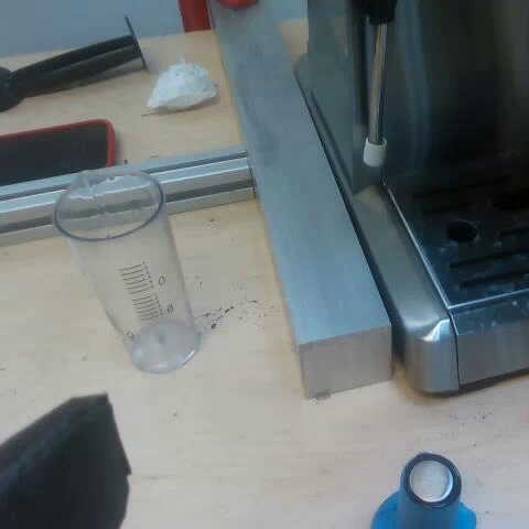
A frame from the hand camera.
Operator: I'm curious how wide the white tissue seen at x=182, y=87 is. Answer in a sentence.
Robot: The span of the white tissue seen at x=182, y=87 from edge to edge is 3.5cm.
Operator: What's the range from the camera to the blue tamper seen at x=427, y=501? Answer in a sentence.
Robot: The distance from the camera to the blue tamper seen at x=427, y=501 is 27.5cm.
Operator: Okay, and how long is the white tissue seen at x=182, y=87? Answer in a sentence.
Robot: The object referred to as the white tissue seen at x=182, y=87 is roughly 5.4cm long.
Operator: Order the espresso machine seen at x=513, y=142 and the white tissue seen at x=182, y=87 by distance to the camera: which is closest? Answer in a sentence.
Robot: In the depth comparison of the espresso machine seen at x=513, y=142 and the white tissue seen at x=182, y=87, the closer one is the espresso machine.
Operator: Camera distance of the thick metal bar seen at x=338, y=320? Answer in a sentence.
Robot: By my estimate, the thick metal bar seen at x=338, y=320 is 35.5cm from the camera.
